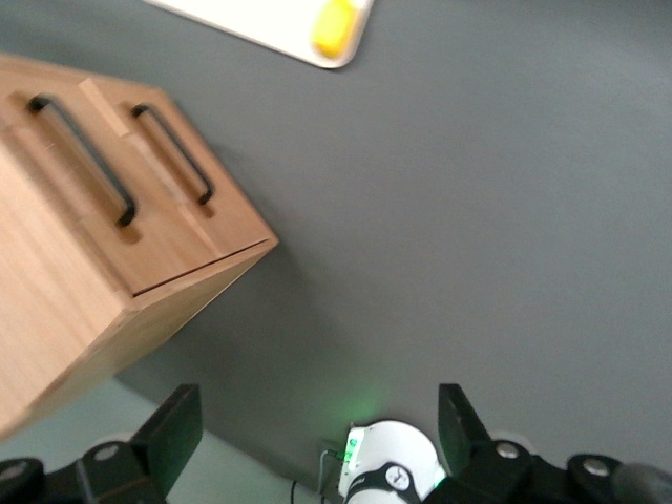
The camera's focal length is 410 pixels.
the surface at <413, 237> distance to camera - 63.5 centimetres
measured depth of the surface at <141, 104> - 57.8 centimetres
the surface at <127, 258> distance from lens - 41.4 centimetres
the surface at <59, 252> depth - 38.2 centimetres
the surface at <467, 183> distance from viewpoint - 59.2 centimetres
